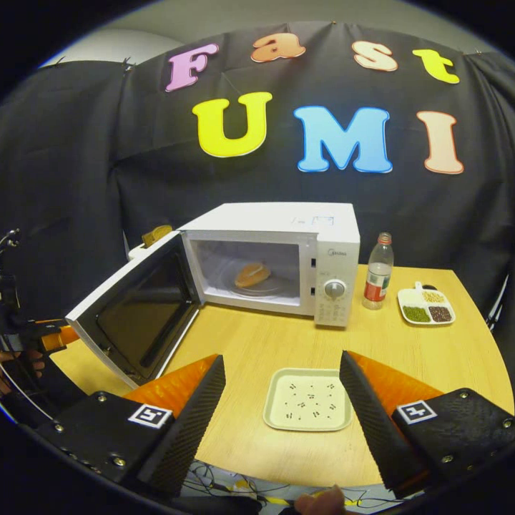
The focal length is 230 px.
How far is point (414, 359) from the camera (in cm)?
38.6
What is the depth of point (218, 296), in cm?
59.2
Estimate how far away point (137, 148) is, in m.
0.78
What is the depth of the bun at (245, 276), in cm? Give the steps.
Actual size ≈ 10.2 cm
Edges: (234, 283), (267, 266)
Size in pixels = √((267 − 234)² + (283 − 266)²) = 37 px
Depth = focal length × actual size / size in pixels = 230 × 10.2 / 37 = 63.4 cm
